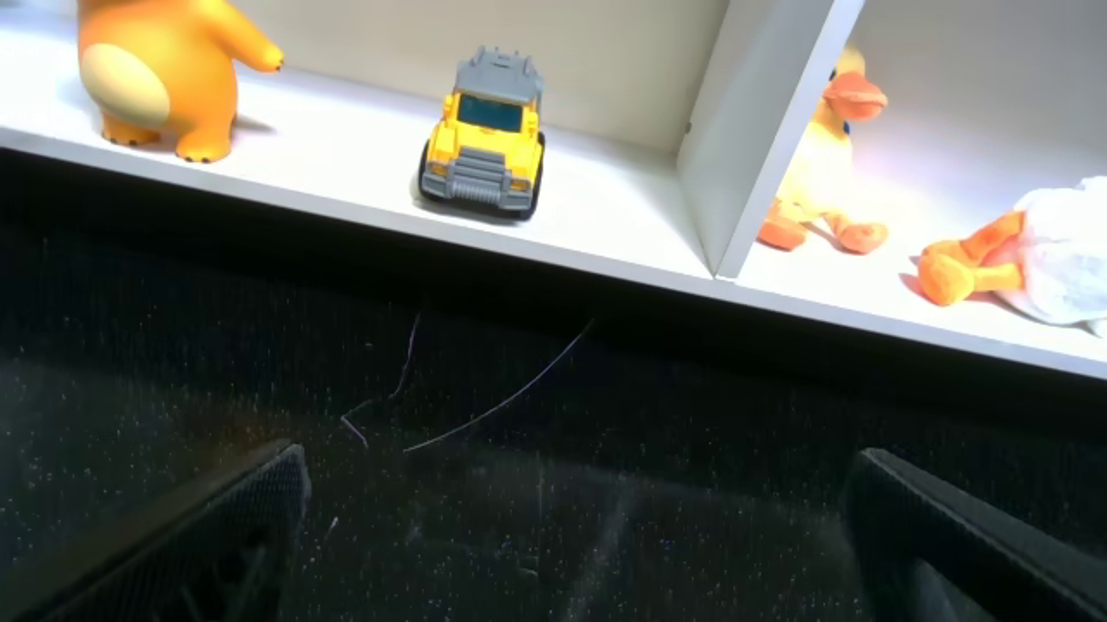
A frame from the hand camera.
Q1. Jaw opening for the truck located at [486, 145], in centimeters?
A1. 5.2cm

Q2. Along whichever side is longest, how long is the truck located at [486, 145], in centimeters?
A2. 7.8cm

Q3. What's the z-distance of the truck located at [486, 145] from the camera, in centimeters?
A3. 27.4cm

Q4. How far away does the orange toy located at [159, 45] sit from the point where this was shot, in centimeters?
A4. 25.0cm

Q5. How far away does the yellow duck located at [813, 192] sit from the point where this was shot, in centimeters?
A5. 35.0cm

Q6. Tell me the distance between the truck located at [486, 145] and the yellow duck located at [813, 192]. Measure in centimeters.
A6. 21.2cm

